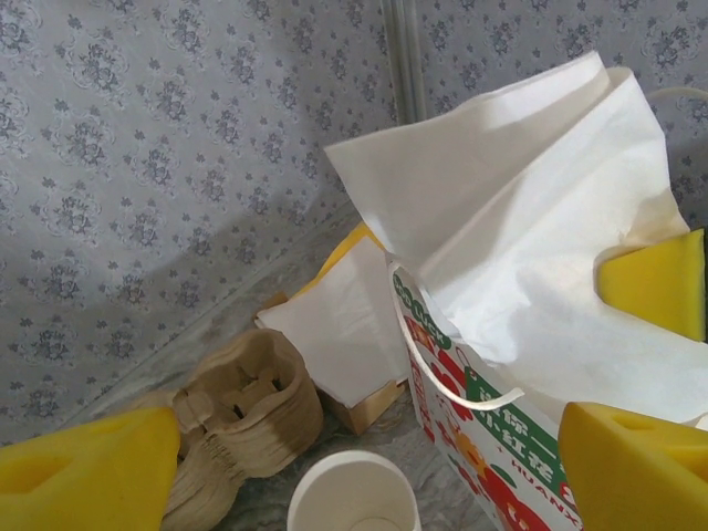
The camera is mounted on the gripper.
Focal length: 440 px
Measure the sideways offset of the white paper bag @ column 500, row 198 from the jaws. Report lengths in inches. Answer: right: 1.5 inches
To line the hand up with the lidless white cup, how far left or right, and how far up or down, in inches? Answer: left: 0.3 inches; down: 9.3 inches
Would the hand remain short of the white paper bag @ column 500, row 198 following a 4 inches forward move along its axis? Answer: no
How far apart are the fingertips and the brown pulp cup carrier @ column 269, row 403, in inches? Answer: 12.5 inches
How far does the hand need to go straight ahead to be even with the lidless white cup, in inches? Answer: 6.4 inches
